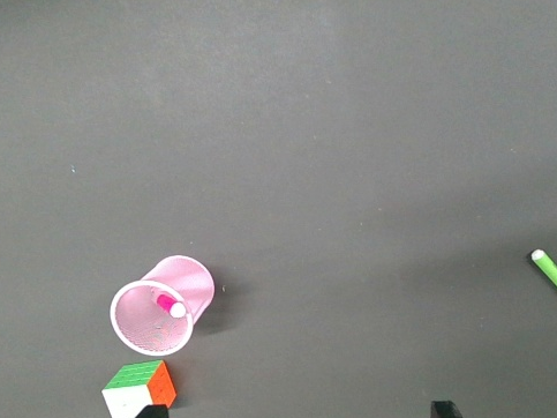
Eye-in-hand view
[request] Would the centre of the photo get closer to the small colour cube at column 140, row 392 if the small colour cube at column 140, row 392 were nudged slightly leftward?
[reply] no
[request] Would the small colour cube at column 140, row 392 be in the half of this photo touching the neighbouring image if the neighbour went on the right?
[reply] no
